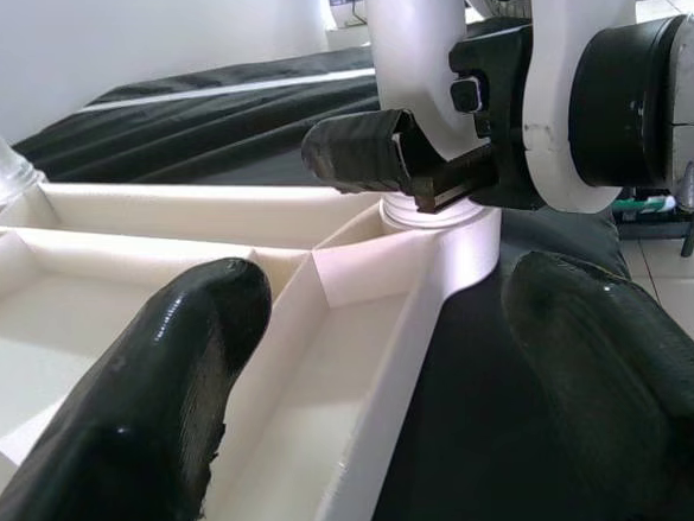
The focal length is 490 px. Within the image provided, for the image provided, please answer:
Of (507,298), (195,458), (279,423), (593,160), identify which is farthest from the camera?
(279,423)

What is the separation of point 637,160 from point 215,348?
0.405 ft

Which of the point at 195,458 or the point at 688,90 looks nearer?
the point at 195,458

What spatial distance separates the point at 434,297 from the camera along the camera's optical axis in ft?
0.747

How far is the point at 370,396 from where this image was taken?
0.525 ft

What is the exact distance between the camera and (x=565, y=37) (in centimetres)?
14.4

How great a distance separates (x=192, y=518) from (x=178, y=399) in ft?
0.057

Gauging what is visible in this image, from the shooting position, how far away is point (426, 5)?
18.4 centimetres

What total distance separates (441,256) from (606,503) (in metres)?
0.162

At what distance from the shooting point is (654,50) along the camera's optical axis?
125 mm

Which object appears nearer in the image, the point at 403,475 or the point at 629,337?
the point at 629,337

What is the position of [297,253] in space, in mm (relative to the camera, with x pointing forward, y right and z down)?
(234, -24, -4)

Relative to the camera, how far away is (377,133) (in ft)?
0.538

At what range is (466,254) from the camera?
9.13 inches

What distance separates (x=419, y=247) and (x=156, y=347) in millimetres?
168

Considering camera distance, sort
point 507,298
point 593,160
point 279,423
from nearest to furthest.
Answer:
point 507,298
point 593,160
point 279,423

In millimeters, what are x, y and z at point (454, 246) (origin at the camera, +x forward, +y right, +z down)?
(226, 50, -7)

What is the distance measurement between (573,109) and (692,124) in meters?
0.029

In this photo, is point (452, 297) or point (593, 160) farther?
point (452, 297)

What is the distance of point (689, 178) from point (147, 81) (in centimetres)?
88.2

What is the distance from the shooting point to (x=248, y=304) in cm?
8.7

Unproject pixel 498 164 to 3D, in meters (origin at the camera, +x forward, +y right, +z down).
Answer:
(0.161, 0.051, -0.032)

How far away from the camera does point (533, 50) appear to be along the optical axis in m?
0.150
